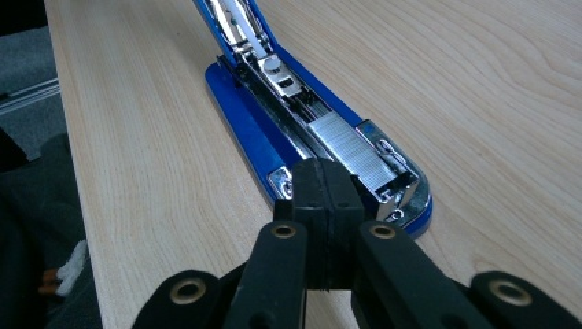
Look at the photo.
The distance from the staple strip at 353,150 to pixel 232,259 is 6 cm.
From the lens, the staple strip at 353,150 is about 10 cm away.
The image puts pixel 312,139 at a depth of 11 cm.
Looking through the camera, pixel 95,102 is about 17 cm away.
